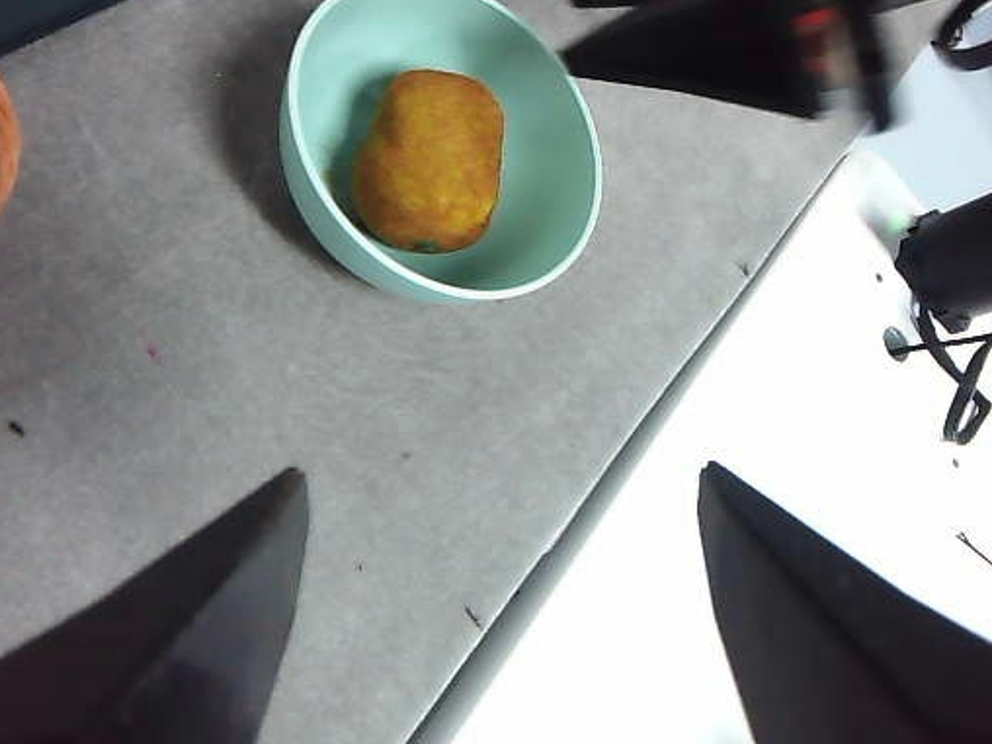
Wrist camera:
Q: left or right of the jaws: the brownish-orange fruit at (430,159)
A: Left.
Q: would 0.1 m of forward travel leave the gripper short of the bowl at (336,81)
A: Yes.
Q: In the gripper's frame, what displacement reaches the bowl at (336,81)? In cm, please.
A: Left: 6.4 cm, up: 2.4 cm and forward: 23.1 cm.
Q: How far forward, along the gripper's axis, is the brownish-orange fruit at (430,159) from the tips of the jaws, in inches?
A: 7.7 in.
